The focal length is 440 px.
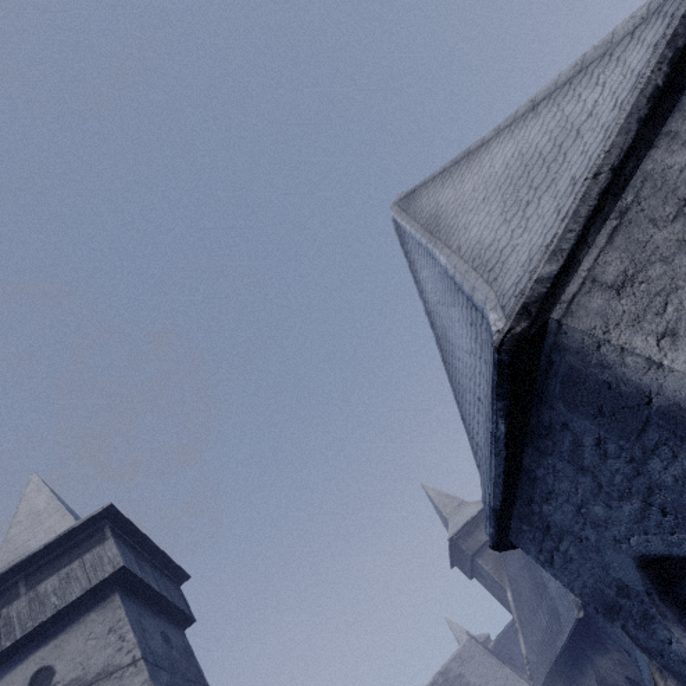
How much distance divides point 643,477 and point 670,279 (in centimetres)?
122

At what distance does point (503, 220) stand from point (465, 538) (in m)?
26.7

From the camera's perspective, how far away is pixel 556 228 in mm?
2861

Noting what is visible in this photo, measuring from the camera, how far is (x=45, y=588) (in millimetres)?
9694

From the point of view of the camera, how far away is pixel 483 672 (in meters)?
29.8

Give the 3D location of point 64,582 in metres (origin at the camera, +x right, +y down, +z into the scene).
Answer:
(-5.92, 5.18, 9.70)

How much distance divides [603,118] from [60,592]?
12.2m

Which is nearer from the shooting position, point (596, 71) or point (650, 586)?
point (650, 586)

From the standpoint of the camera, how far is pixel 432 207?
5946mm

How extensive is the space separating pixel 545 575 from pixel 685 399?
662 inches

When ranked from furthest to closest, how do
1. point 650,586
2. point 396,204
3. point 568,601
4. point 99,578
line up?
point 568,601 → point 99,578 → point 396,204 → point 650,586

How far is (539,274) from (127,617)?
418 inches

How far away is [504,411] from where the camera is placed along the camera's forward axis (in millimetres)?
3111

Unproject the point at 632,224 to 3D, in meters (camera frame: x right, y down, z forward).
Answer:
(1.69, -0.68, 2.50)

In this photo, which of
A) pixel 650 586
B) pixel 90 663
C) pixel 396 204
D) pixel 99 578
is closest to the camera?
pixel 650 586

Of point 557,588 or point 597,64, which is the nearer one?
point 597,64

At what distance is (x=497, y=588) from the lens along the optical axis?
2489cm

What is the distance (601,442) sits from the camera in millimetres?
2742

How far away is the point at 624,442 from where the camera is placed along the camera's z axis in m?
2.60

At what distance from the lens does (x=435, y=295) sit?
5646 millimetres

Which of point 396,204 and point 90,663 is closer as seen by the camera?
point 396,204

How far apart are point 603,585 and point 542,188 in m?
3.27

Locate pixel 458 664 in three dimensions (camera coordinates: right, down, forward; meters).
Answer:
(8.90, 24.43, 31.47)
